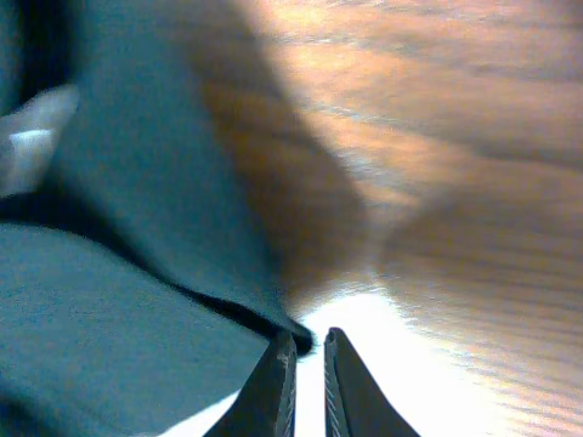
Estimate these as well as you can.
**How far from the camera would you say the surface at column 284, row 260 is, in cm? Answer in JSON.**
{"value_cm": 14.5}

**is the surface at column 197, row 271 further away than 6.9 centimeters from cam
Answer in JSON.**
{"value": true}

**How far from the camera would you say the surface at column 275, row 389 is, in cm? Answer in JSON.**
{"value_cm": 6.6}

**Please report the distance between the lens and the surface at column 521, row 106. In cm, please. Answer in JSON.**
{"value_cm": 12.1}

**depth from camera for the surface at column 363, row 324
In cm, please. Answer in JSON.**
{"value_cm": 13.6}

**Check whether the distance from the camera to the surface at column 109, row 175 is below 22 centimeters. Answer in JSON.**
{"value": true}

